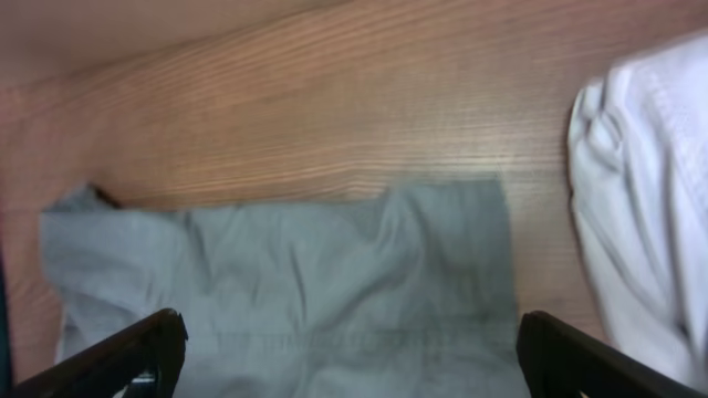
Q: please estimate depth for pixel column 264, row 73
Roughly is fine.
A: ~13 in.
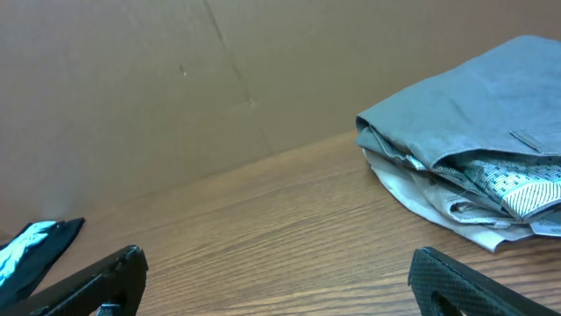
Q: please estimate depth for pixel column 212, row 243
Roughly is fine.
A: ~17 in.
